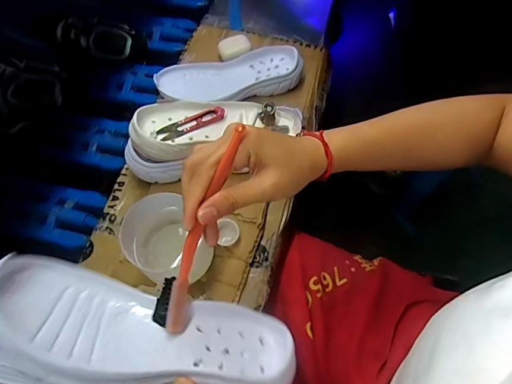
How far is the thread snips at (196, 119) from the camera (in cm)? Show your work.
Edge pixels: (156, 136), (223, 108)
Actual size ~ 10.0 cm
Size in pixels = sqrt((223 - 156)**2 + (136 - 108)**2) = 73 px
Focal length ~ 360 px
Depth = focal length * actual size / size in pixels = 360 * 10.0 / 73 = 49.3 cm
